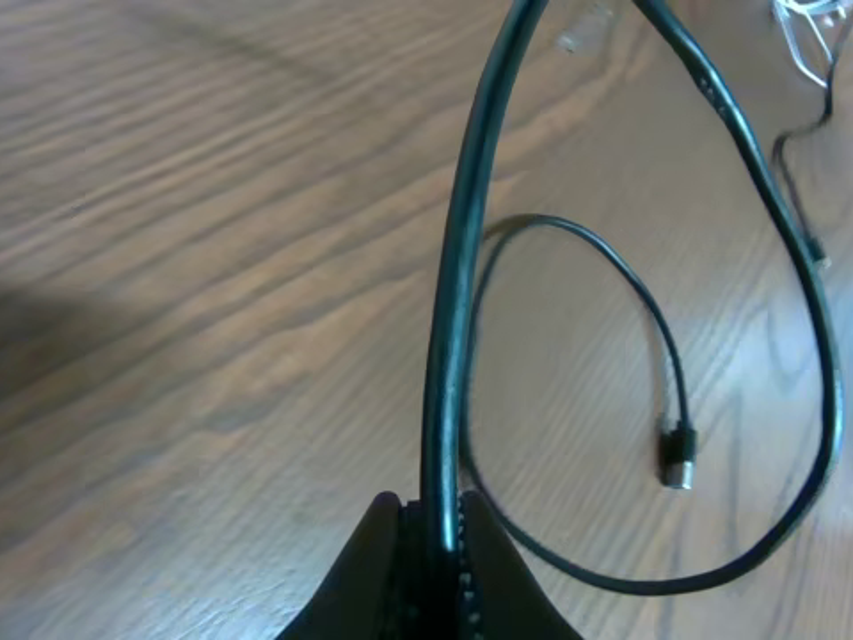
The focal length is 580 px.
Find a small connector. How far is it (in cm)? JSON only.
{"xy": [681, 438], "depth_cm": 29.0}
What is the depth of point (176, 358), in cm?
18.8
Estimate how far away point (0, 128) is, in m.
0.181
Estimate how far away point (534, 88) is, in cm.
33.6
